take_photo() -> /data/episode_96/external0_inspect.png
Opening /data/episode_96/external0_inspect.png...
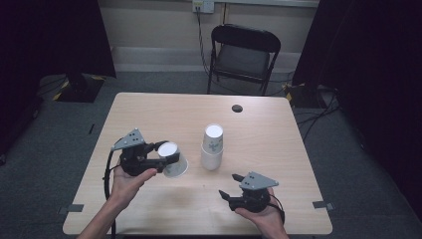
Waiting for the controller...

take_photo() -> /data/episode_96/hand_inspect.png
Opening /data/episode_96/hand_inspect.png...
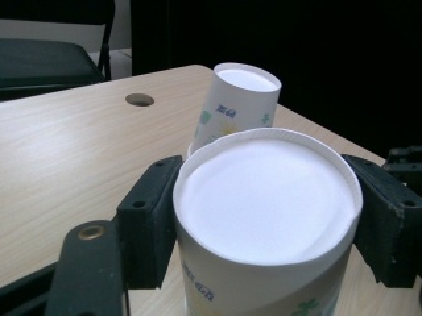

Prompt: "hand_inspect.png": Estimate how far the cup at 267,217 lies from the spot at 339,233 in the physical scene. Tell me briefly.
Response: Roughly 1.9cm.

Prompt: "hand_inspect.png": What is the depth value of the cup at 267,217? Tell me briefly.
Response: Around 7.9cm.

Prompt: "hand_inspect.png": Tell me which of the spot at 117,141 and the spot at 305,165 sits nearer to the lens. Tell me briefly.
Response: Pretty sure it's the spot at 305,165.

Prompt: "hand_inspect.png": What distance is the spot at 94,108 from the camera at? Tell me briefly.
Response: 47.4cm or so.

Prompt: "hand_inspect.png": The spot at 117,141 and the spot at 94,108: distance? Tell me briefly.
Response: Around 9.6cm.

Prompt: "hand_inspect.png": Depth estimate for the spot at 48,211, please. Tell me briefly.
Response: About 30.6cm from the camera.

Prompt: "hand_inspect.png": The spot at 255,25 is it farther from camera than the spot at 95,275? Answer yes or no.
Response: Yes.

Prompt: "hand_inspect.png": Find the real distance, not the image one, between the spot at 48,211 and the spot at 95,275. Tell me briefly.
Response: Best guess: 29.0cm.

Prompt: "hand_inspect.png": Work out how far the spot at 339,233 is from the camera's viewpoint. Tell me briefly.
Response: Approximately 7.2cm.

